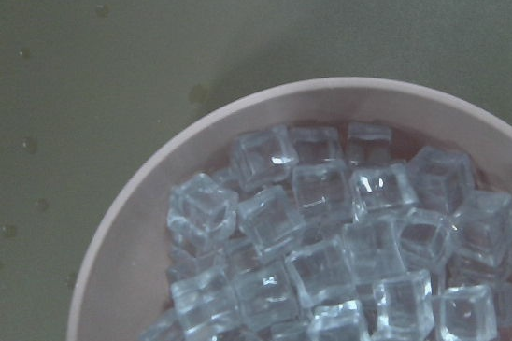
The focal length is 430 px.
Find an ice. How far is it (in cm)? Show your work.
Position in the image: (441, 176)
Edge pixels: (408, 173), (473, 187)
Apparent span = √((473 - 408)² + (187 - 173)²) = 66 px
True span ≈ 2.8 cm
Distance from the camera = focal length × true span / apparent span = 430 × 2.8 / 66 = 18.2 cm
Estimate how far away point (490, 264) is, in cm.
18.8
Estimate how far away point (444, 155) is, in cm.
18.9
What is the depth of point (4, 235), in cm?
25.4
